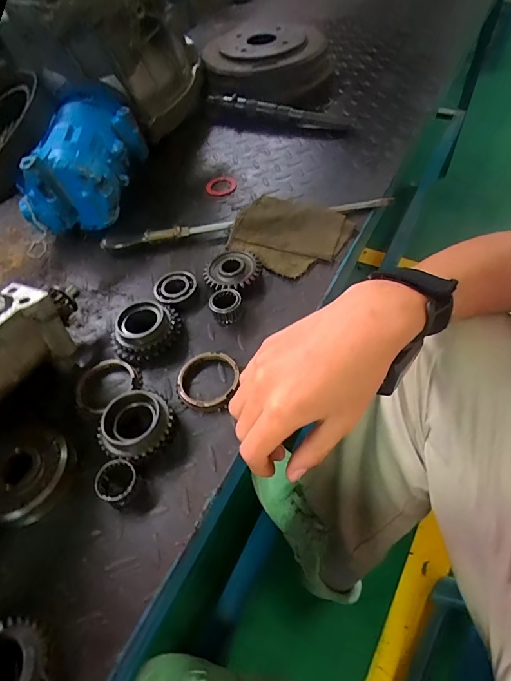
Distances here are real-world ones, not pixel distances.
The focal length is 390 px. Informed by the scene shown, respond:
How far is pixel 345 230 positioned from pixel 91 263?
0.335 metres

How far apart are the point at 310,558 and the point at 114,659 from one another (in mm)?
434

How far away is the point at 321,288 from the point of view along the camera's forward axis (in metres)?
0.435

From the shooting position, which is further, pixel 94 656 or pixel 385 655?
pixel 385 655

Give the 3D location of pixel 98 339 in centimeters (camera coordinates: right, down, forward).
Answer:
(-17.6, -0.1, 43.7)

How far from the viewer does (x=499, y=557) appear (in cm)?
36.9

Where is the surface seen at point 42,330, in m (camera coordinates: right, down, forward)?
(-0.195, -0.009, 0.357)

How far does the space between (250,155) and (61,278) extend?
0.353 meters

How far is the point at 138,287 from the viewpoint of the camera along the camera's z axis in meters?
0.477

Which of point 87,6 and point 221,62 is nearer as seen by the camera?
point 87,6

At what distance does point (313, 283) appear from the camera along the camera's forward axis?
44.3 centimetres

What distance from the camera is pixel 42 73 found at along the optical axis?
59.0 cm

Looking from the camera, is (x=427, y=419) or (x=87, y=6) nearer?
(x=427, y=419)

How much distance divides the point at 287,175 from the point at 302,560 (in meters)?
0.616

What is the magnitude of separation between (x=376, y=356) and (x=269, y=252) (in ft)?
0.850

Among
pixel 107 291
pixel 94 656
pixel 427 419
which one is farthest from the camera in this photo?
pixel 107 291

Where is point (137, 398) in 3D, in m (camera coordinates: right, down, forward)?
(-0.106, 0.052, 0.352)

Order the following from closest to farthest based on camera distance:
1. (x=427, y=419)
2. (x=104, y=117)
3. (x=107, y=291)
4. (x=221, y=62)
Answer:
(x=427, y=419), (x=107, y=291), (x=104, y=117), (x=221, y=62)

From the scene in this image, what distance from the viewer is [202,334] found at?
1.404ft

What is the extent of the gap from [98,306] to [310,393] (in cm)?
31.7

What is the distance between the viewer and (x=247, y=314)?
1.401ft

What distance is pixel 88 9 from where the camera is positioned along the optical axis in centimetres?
52.1

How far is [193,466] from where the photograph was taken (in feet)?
1.101
